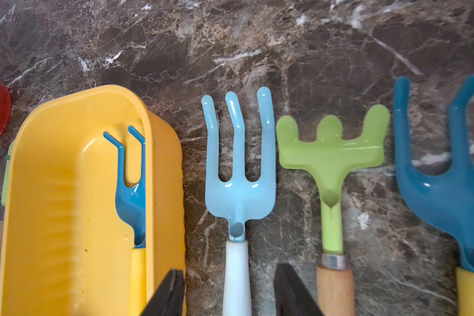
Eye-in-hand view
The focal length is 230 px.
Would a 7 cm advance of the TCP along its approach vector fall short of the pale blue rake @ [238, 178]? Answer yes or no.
yes
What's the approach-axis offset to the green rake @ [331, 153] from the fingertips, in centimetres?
approximately 9.2 cm
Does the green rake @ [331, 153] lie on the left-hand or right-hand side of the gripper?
right
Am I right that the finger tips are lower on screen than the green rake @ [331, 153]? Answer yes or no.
yes
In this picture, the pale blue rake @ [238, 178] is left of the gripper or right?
right
